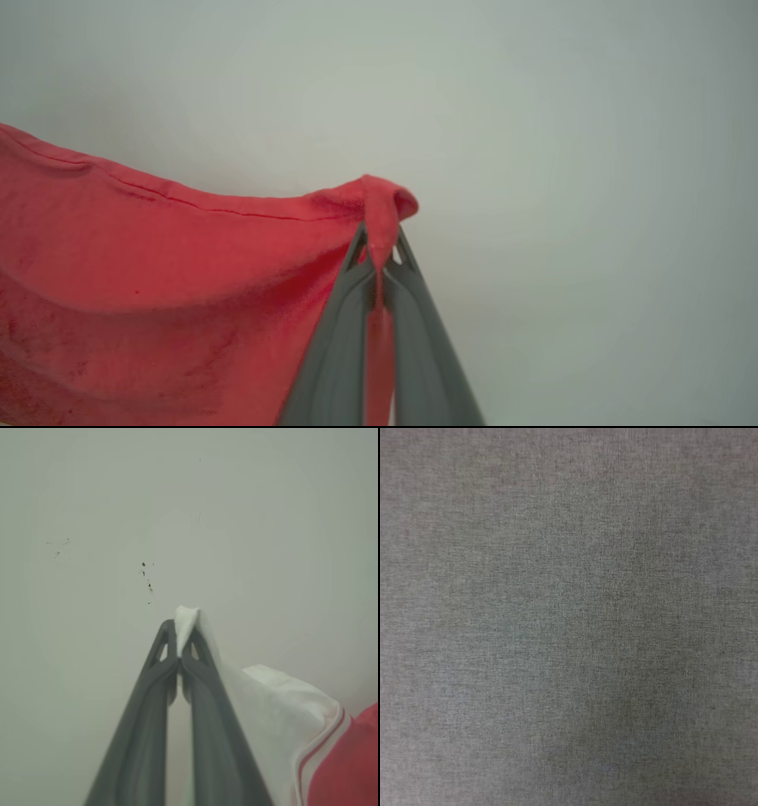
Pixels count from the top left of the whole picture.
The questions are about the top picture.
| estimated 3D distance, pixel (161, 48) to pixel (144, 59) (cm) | 3.1 |
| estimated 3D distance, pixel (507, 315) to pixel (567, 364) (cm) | 11.7 |
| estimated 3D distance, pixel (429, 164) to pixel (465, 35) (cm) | 14.1 |
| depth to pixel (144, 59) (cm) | 34.1 |
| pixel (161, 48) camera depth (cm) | 33.2 |
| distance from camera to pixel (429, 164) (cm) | 34.6 |
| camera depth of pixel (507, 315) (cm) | 38.3 |
